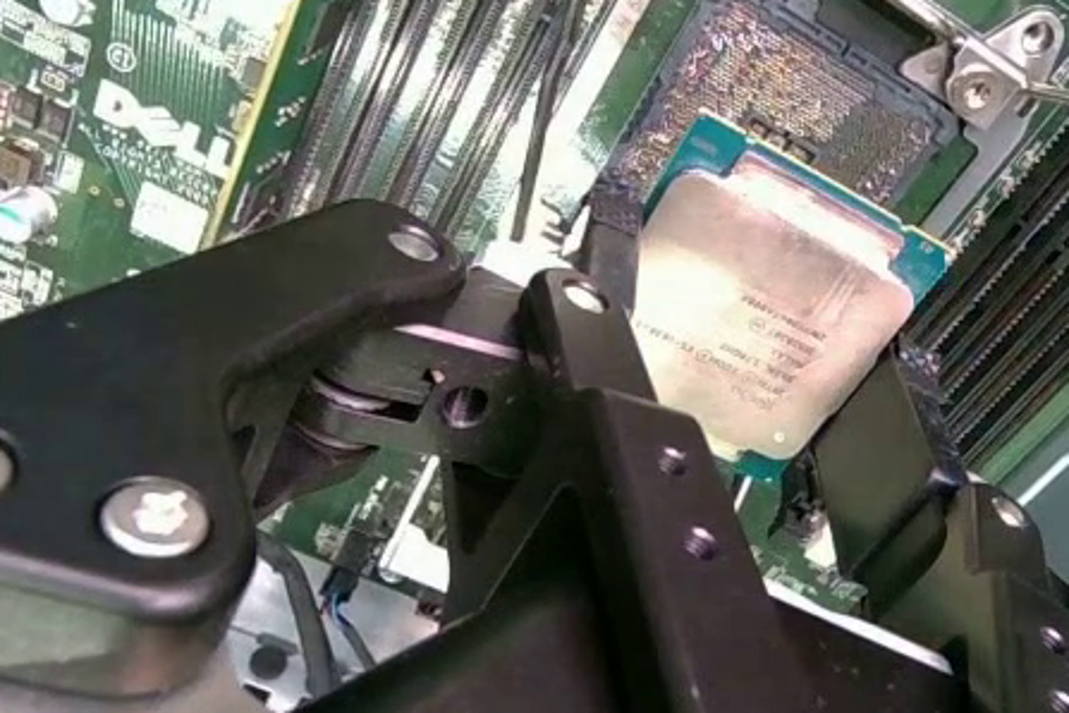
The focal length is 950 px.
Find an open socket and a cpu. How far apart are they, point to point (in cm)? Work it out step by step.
Open socket: pixel (795, 46), depth ≈ 16.4 cm
Cpu: pixel (778, 302), depth ≈ 14.3 cm
Difference across the image ≈ 4.6 cm
Depth difference = 16.4 − 14.3 = 2.1 cm
Total distance = √(difference across the image² + depth difference²) = √(4.6² + 2.1²) = 5.1 cm
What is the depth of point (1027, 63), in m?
0.166
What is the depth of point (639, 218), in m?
0.139
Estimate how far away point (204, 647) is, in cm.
6.2
